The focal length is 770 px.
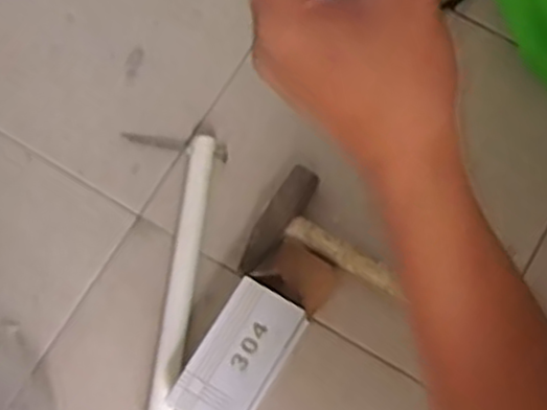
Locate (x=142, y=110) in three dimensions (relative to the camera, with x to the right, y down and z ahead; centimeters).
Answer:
(-11.2, -8.1, 67.6)

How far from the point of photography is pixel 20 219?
0.659m

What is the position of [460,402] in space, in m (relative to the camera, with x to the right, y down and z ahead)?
(0.076, 0.080, 0.309)

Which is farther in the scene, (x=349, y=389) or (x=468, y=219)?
(x=349, y=389)

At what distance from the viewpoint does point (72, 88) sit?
2.260ft

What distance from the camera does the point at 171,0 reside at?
70.8cm

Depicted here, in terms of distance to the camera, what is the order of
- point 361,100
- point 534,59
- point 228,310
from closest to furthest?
1. point 361,100
2. point 228,310
3. point 534,59

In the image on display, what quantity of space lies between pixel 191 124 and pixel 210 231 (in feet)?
0.313

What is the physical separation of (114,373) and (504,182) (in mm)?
351

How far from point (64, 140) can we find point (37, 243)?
0.297ft

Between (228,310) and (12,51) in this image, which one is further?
(12,51)

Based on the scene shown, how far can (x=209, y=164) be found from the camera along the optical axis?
64.7 cm

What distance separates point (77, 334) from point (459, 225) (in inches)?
15.59

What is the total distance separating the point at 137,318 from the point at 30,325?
8.2cm

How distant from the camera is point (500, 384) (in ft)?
1.008

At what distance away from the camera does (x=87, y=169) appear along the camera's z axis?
2.189 ft

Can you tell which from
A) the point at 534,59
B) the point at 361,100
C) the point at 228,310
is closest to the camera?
the point at 361,100

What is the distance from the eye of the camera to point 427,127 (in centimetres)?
31.5

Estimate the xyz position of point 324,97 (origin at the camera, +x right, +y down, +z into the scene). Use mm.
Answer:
(22, -45, 323)

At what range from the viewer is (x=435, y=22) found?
313 millimetres

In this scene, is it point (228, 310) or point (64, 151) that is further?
point (64, 151)

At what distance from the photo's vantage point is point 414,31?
12.18 inches

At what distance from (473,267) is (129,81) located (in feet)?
1.461
